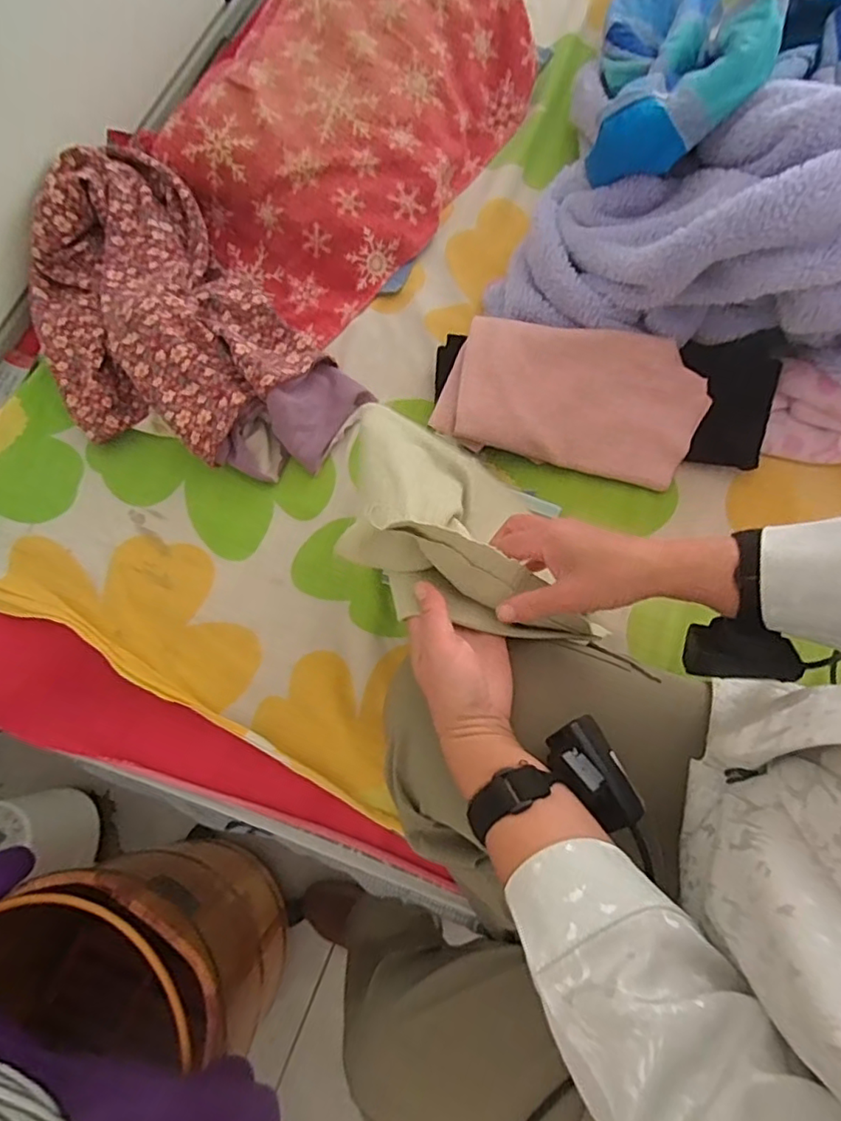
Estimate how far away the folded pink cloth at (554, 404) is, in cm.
63.8
